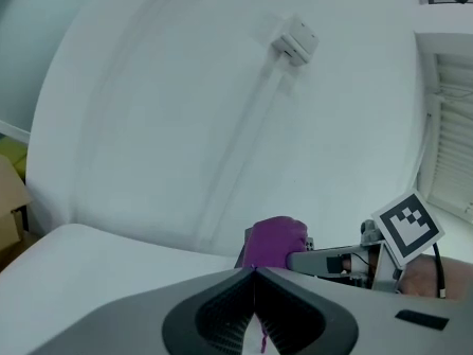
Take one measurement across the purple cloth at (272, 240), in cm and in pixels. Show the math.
Actual size ≈ 8.8 cm
Edges: (246, 240), (304, 242)
Size in the image = √((304 - 246)² + (242 - 240)²) = 58 px
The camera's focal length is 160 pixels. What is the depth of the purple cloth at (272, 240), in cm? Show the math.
Distance from the camera = focal length · actual size / size in the image = 160 · 8.8 / 58 = 24.3 cm
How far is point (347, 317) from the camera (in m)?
0.05
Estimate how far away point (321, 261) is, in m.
0.18
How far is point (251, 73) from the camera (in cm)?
27.2
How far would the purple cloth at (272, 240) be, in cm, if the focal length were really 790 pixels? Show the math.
Distance from the camera = focal length · actual size / size in the image = 790 · 8.8 / 58 = 119.9 cm
